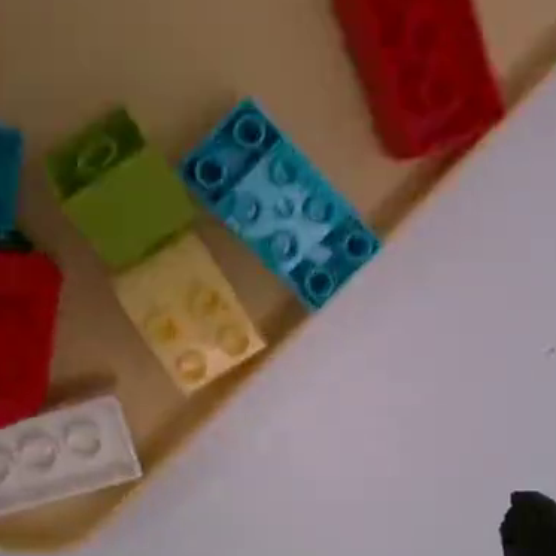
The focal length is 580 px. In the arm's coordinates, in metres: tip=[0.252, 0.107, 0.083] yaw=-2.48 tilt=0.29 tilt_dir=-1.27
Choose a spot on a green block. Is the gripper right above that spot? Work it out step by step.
Green block: pixel (124, 198)
Where the gripper would land: (203, 367)
Offset right in the picture: about -0.022 m
Offset up in the picture: about 0.054 m
Picture right, in the arm's axes = (cos(yaw), sin(yaw)) = (cos(-2.48), sin(-2.48)) = (-0.789, -0.614)
Picture up, in the arm's axes = (-sin(yaw), cos(yaw)) = (0.614, -0.789)
Move = offset right * picture right + offset up * picture up = -0.022 * (-0.789, -0.614) + 0.054 * (0.614, -0.789) = (0.051, -0.029) m
Target = tip + move = (0.252, 0.107) + (0.051, -0.029) = (0.303, 0.078) m
Distance to move = sqrt(0.051^2 + (-0.029)^2) = 0.059 m
Lined up (within 0.02 m)? 0.059 >= 0.02, so no
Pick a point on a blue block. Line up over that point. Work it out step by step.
Blue block: pixel (280, 204)
Where the gripper would land: (203, 367)
Offset right in the picture: about 0.025 m
Offset up in the picture: about 0.052 m
Picture right, in the arm's axes = (cos(yaw), sin(yaw)) = (cos(-2.48), sin(-2.48)) = (-0.789, -0.614)
Picture up, in the arm's axes = (-sin(yaw), cos(yaw)) = (0.614, -0.789)
Move = offset right * picture right + offset up * picture up = 0.025 * (-0.789, -0.614) + 0.052 * (0.614, -0.789) = (0.012, -0.056) m
Target = tip + move = (0.252, 0.107) + (0.012, -0.056) = (0.264, 0.051) m
Distance to move = sqrt(0.012^2 + (-0.056)^2) = 0.057 m
Lined up to begin with (within 0.02 m)? 0.057 >= 0.02, so no
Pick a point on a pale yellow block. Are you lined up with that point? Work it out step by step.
Pale yellow block: pixel (188, 312)
Where the gripper would land: (203, 367)
Offset right in the picture: about -0.004 m
Offset up in the picture: about 0.019 m
Picture right, in the arm's axes = (cos(yaw), sin(yaw)) = (cos(-2.48), sin(-2.48)) = (-0.789, -0.614)
Picture up, in the arm's axes = (-sin(yaw), cos(yaw)) = (0.614, -0.789)
Move = offset right * picture right + offset up * picture up = -0.004 * (-0.789, -0.614) + 0.019 * (0.614, -0.789) = (0.015, -0.013) m
Target = tip + move = (0.252, 0.107) + (0.015, -0.013) = (0.267, 0.094) m
Distance to move = sqrt(0.015^2 + (-0.013)^2) = 0.01985 m
Lined up (within 0.02 m)? 0.01985 < 0.02, so yes
